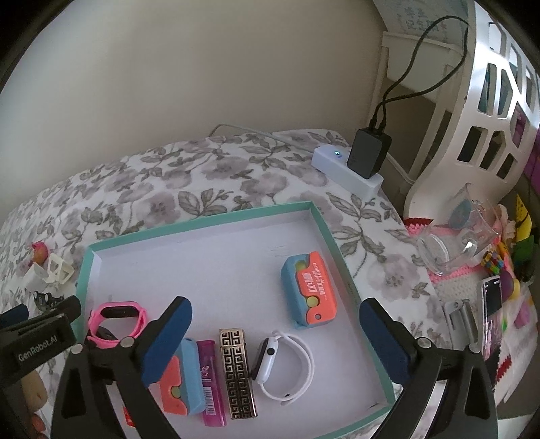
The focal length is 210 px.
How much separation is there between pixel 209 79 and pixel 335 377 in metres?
0.505

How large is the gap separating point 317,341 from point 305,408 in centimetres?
6.5

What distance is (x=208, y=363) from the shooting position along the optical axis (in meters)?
0.145

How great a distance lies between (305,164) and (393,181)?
19.3cm

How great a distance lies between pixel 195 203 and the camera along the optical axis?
0.268 metres

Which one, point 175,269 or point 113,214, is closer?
point 175,269

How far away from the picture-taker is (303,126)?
432 mm

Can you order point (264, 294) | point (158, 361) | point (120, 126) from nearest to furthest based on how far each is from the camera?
point (158, 361), point (264, 294), point (120, 126)

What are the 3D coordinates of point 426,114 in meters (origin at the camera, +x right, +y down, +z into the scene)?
(0.283, -0.228, 0.253)

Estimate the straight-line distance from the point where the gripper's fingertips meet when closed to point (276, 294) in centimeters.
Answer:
7.0

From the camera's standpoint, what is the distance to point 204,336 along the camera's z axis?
0.168m

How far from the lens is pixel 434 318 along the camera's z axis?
0.581 ft

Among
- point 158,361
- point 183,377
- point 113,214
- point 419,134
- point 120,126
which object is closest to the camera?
point 158,361

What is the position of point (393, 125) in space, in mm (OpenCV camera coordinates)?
(273, -257, 366)

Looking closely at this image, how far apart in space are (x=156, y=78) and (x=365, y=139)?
0.411m

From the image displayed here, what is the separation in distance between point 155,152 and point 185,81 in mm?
163

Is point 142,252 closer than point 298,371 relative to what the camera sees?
No

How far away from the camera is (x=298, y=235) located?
0.238 m

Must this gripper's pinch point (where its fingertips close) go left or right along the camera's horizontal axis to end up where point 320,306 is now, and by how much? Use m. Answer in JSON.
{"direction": "right", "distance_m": 0.039}

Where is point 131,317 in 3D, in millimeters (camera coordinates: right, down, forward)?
(-149, 84, 170)

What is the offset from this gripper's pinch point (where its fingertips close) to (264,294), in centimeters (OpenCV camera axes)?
(-1.0, 1.8, 6.7)

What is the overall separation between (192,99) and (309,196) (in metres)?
0.322

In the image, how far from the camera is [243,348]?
0.494 feet

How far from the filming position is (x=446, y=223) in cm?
27.3

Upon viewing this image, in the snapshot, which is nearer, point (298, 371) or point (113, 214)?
point (298, 371)

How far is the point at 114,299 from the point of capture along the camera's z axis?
17.9 centimetres

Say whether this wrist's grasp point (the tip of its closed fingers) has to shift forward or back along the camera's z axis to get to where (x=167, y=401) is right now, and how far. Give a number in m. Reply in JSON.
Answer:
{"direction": "back", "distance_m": 0.018}
